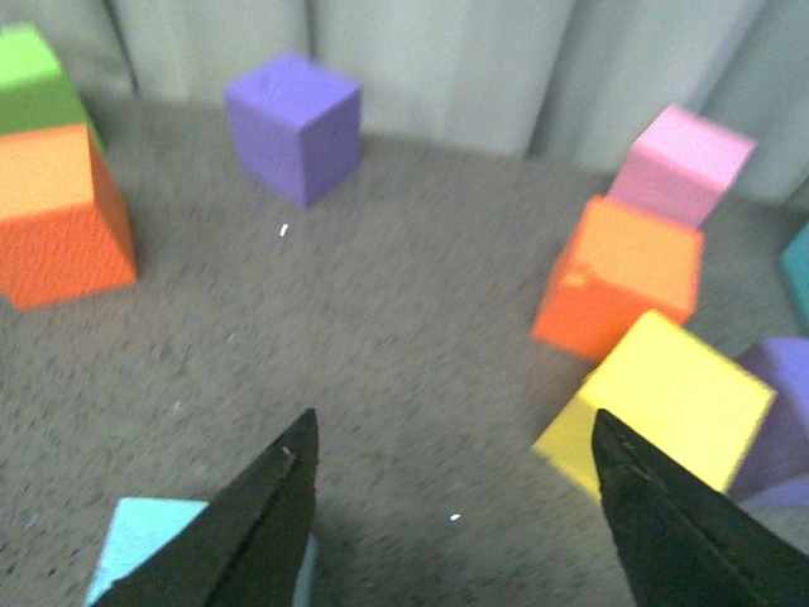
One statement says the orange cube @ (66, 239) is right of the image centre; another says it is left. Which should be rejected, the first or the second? the first
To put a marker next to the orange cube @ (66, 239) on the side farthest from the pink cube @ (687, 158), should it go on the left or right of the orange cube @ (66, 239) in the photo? left
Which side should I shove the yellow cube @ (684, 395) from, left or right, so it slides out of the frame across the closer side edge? left
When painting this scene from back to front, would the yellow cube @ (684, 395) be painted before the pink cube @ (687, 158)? no
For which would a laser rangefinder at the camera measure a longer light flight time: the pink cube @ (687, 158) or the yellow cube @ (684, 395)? the pink cube
